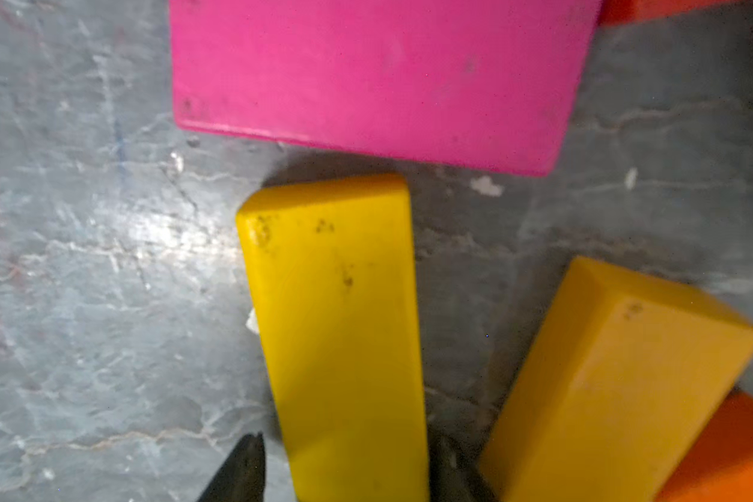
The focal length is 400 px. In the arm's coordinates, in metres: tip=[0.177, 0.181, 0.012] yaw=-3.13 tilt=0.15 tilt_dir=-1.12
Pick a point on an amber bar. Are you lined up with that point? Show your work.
Amber bar: at (603, 410)
Going straight down, the gripper lands at: (361, 452)
Gap right in the picture ~ 0.046 m
Gap up in the picture ~ 0.022 m
Picture right, in the arm's axes = (cos(yaw), sin(yaw)) = (cos(-3.13), sin(-3.13)) = (-1.000, -0.012)
Picture up, in the arm's axes = (-sin(yaw), cos(yaw)) = (0.012, -1.000)
Move = gap right * picture right + gap up * picture up = 0.046 * (-1.000, -0.012) + 0.022 * (0.012, -1.000) = (-0.046, -0.023) m
Goal = tip + move = (0.177, 0.181) + (-0.046, -0.023) = (0.131, 0.158) m
Distance to move = sqrt((-0.046)**2 + (-0.023)**2) = 0.051 m
Lined up (within 0.02 m)? 0.051 >= 0.02, so no
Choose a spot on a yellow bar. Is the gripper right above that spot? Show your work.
Yellow bar: at (339, 361)
Going straight down, the gripper lands at: (361, 452)
Gap right in the picture ~ -0.004 m
Gap up in the picture ~ 0.031 m
Picture right, in the arm's axes = (cos(yaw), sin(yaw)) = (cos(-3.13), sin(-3.13)) = (-1.000, -0.012)
Picture up, in the arm's axes = (-sin(yaw), cos(yaw)) = (0.012, -1.000)
Move = gap right * picture right + gap up * picture up = -0.004 * (-1.000, -0.012) + 0.031 * (0.012, -1.000) = (0.004, -0.031) m
Goal = tip + move = (0.177, 0.181) + (0.004, -0.031) = (0.181, 0.150) m
Distance to move = sqrt(0.004**2 + (-0.031)**2) = 0.031 m
Lined up (within 0.02 m)? 0.031 >= 0.02, so no
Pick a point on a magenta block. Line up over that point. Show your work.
Magenta block: at (377, 36)
Going straight down, the gripper lands at: (361, 452)
Gap right in the picture ~ 0.002 m
Gap up in the picture ~ 0.083 m
Picture right, in the arm's axes = (cos(yaw), sin(yaw)) = (cos(-3.13), sin(-3.13)) = (-1.000, -0.012)
Picture up, in the arm's axes = (-sin(yaw), cos(yaw)) = (0.012, -1.000)
Move = gap right * picture right + gap up * picture up = 0.002 * (-1.000, -0.012) + 0.083 * (0.012, -1.000) = (-0.001, -0.083) m
Goal = tip + move = (0.177, 0.181) + (-0.001, -0.083) = (0.176, 0.098) m
Distance to move = sqrt((-0.001)**2 + (-0.083)**2) = 0.083 m
Lined up to begin with (within 0.02 m)? 0.083 >= 0.02, so no
